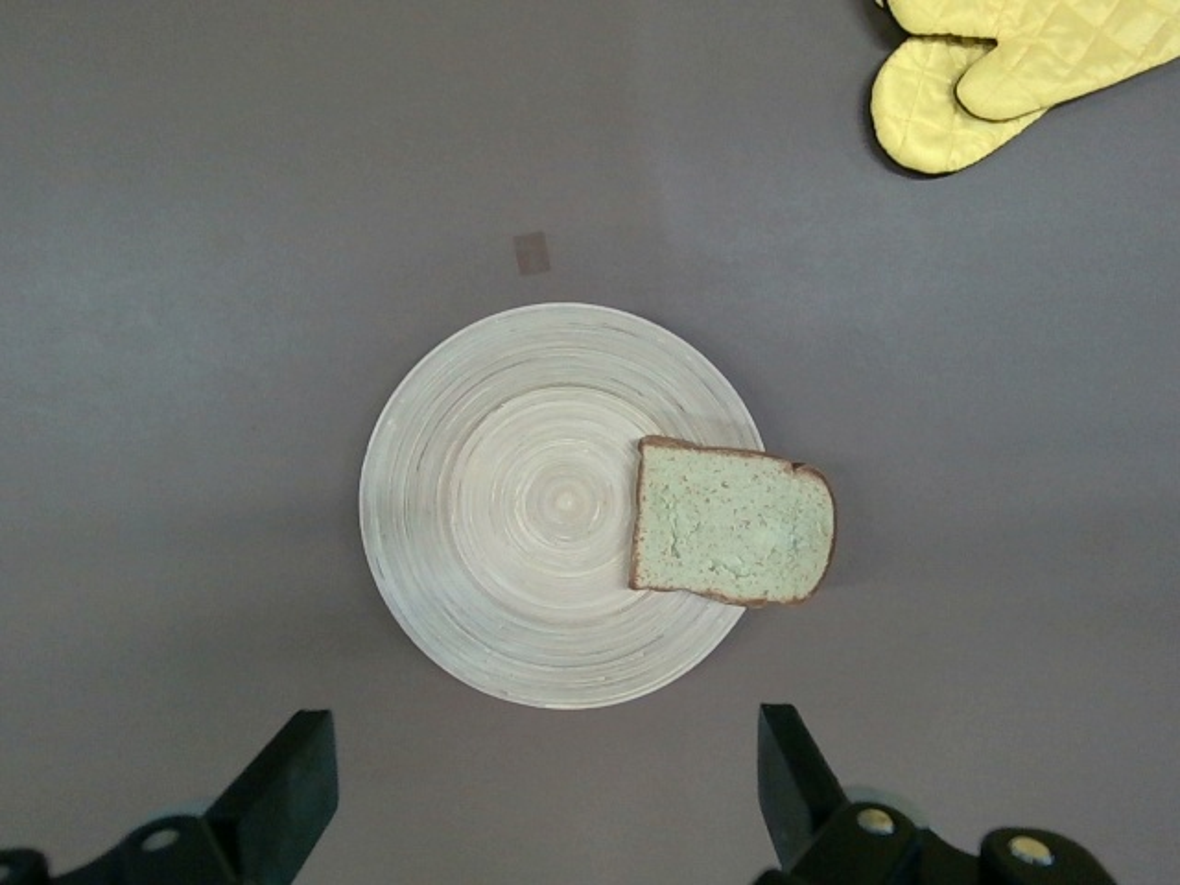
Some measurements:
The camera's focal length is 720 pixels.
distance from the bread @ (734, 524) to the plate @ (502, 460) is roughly 17.9 cm
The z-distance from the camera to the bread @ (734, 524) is 50.6 cm.
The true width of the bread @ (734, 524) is 13.9 cm.
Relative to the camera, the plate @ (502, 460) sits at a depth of 54.4 cm.
